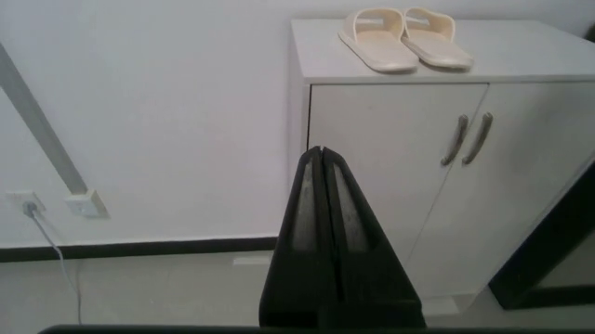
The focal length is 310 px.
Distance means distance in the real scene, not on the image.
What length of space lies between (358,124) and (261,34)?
28.8 cm

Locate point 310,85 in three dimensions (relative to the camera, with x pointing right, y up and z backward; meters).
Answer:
(0.019, 0.099, -0.346)

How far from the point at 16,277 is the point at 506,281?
53.40 inches

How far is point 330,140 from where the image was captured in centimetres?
39.5

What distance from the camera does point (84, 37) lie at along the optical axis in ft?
1.721

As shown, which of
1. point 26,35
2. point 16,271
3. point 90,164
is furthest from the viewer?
point 16,271

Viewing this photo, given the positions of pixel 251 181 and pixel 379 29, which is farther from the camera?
pixel 251 181

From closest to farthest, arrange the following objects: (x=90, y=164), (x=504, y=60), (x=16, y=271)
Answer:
(x=504, y=60)
(x=90, y=164)
(x=16, y=271)

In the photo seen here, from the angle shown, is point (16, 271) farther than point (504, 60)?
Yes

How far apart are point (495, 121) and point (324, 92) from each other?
248 millimetres

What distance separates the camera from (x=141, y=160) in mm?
694

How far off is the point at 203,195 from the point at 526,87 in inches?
26.96

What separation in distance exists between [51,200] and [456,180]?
0.903 metres

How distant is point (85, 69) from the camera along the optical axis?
557mm

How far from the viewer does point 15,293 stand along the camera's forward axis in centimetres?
81.8

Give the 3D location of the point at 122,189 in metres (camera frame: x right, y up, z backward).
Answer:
(-0.424, -0.043, -0.745)

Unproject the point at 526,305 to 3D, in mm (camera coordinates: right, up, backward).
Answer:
(657, -377, -842)

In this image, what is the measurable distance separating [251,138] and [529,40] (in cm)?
53.5

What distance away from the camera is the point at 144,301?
0.817 metres

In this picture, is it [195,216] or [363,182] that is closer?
[363,182]

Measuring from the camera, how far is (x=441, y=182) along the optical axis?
0.474m

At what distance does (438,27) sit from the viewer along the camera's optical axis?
0.426m

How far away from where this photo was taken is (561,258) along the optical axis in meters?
0.660
